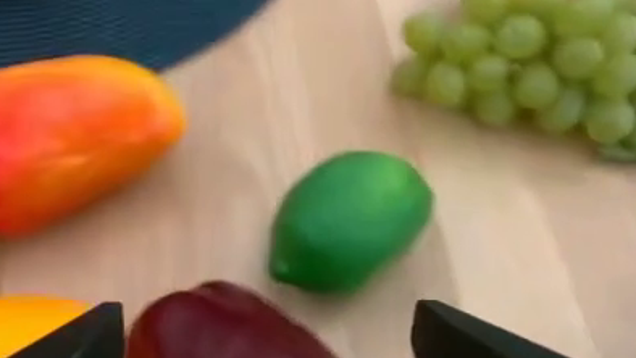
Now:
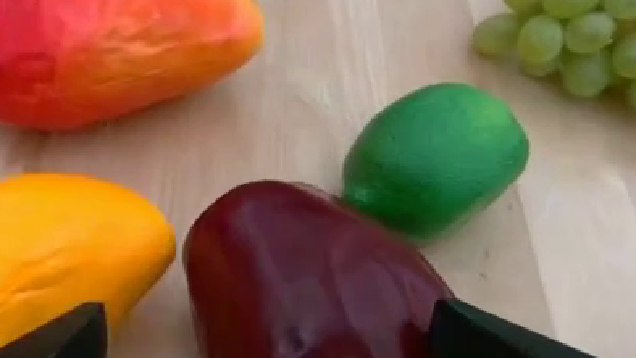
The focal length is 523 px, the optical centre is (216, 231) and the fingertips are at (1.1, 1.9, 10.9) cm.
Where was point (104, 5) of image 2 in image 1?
[32, 133]
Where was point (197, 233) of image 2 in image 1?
[136, 335]
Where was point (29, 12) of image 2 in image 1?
out of view
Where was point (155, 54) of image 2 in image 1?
[85, 162]
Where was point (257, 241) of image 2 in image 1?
[184, 351]
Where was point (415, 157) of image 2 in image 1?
[322, 231]
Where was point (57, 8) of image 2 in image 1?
out of view
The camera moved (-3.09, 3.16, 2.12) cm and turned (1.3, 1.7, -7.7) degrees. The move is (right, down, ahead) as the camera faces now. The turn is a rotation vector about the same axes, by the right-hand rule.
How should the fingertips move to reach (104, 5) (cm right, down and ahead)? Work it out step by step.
Match in image 1: (32, 133)
Lens distortion: small
Without the rotation = (32, 133) rotated by (-1.3, -1.7, 7.7) degrees = (29, 119)
Shift in y = 119 - 5 = 114 px
Pixels from centre = 119 - 231 = -112 px
Depth = (focal length · move down - pixels from centre · move ahead) / shift = (523 · 3.16 - (-112) · 2.12) / 114 = (1652.68 - (-237.44)) / 114 = 1890.12 / 114 = 16.6 cm
Right of the camera = (x - centre x) · depth / focal length = (104 - 216) · 16.6 / 523 = -3.6 cm
Down from the camera = (y - centre y) · depth / focal length = (5 - 231) · 16.6 / 523 = -7.2 cm
Offset = (right, down, depth) - fingertips = (-3.6, -7.2, 16.6) - (1.1, 1.9, 10.9) = (-4.7, -9.1, 5.7) cm
Between the fingers? no
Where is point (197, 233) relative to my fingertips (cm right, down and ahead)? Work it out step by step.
Match in image 1: (136, 335)
Lens distortion: small
Without the rotation = (136, 335) rotated by (-1.3, -1.7, 7.7) degrees = (106, 335)
Shift in y = 335 - 233 = 102 px
Pixels from centre = 335 - 231 = 104 px
Depth = (focal length · move down - pixels from centre · move ahead) / shift = (523 · 3.16 - 104 · 2.12) / 102 = (1652.68 - 220.48) / 102 = 1432.2 / 102 = 14.0 cm
Right of the camera = (x - centre x) · depth / focal length = (197 - 216) · 14.0 / 523 = -0.5 cm
Down from the camera = (y - centre y) · depth / focal length = (233 - 231) · 14.0 / 523 = 0.1 cm
Offset = (right, down, depth) - fingertips = (-0.5, 0.1, 14.0) - (1.1, 1.9, 10.9) = (-1.6, -1.8, 3.1) cm
Between the fingers? no
